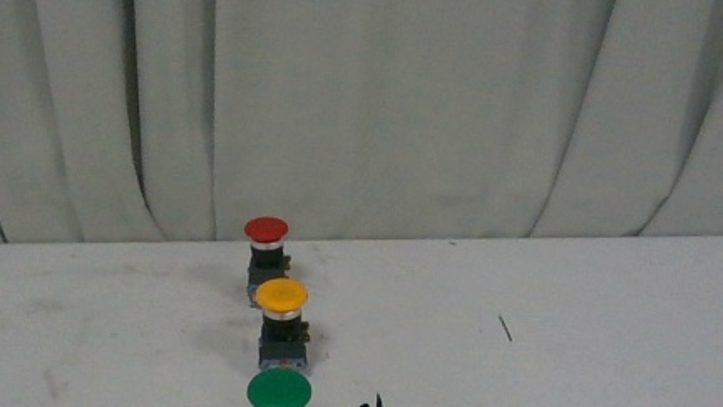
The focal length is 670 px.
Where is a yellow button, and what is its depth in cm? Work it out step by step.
Pixel: (280, 295)
Endpoints: (255, 296), (307, 296)
Size in pixels = 307 - 255 = 52 px
Physical size ≈ 3.7 cm
Depth = focal length * physical size / size in pixels = 670 * 3.7 / 52 = 47.7 cm
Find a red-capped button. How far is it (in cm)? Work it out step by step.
Pixel: (265, 228)
Endpoints: (245, 230), (287, 230)
Size in pixels = 287 - 245 = 42 px
Physical size ≈ 3.6 cm
Depth = focal length * physical size / size in pixels = 670 * 3.6 / 42 = 57.4 cm
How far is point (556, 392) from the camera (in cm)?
49.5
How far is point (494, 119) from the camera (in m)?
0.612
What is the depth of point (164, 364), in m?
0.534
